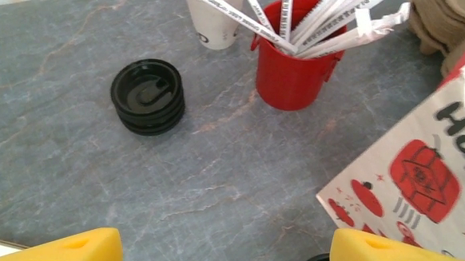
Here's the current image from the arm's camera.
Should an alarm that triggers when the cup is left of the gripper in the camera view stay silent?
yes
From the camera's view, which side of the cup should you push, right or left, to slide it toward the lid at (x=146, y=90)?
right
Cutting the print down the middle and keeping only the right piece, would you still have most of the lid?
no
